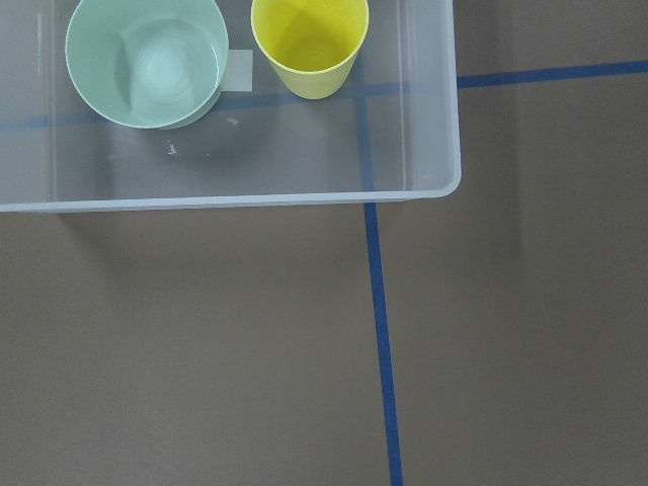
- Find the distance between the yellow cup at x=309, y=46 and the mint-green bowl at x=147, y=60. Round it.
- Roughly 0.13 metres.
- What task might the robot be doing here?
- It may be putting items into a bin or taking them out, though the photo alone doesn't make this certain.
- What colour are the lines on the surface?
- The lines on the surface are blue.
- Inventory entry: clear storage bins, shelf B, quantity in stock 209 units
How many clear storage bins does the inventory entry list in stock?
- The entry lists 209 units in stock.
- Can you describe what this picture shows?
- A clear plastic bin holding a pale green container and a yellow cup sits on a brownish-grey surface marked with tape-like lines.
